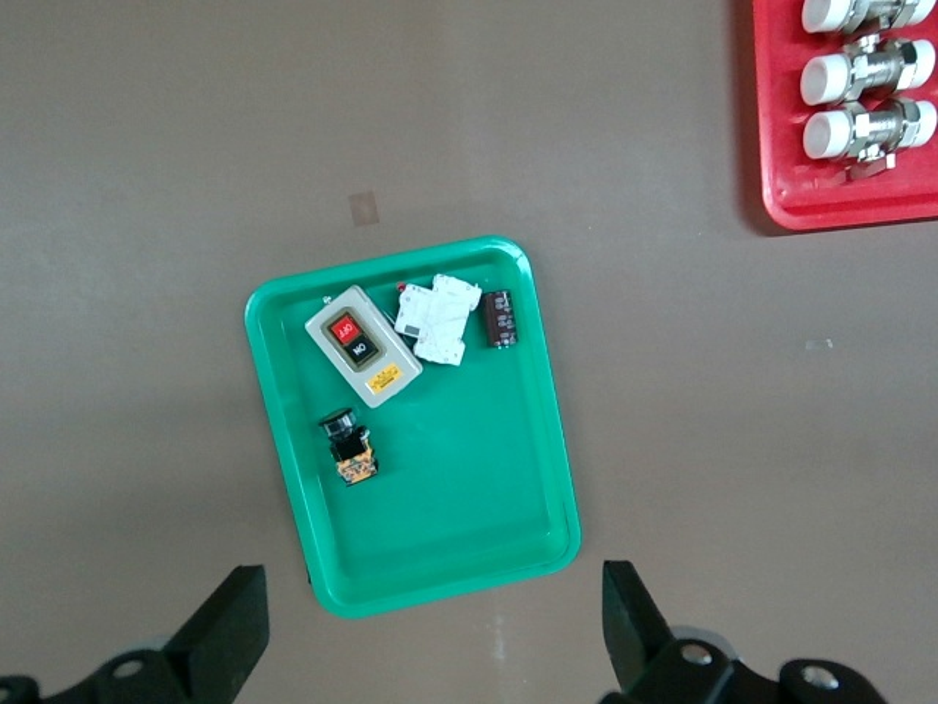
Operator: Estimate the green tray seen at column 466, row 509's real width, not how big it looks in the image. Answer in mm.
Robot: 259
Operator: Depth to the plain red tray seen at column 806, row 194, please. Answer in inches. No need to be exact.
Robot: 22
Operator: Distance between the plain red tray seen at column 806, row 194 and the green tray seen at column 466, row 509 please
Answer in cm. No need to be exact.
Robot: 46
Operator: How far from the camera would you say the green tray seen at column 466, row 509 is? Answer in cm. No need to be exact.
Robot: 57
